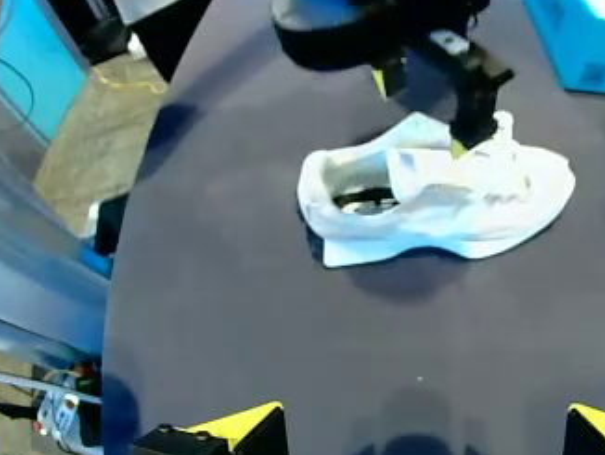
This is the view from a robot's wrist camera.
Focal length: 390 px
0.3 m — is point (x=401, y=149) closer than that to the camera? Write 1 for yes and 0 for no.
0
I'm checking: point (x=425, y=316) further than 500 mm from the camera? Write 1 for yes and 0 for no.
0
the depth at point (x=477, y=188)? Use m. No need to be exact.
0.31 m
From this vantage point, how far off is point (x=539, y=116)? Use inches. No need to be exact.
17 in
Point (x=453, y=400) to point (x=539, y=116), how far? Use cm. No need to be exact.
38 cm
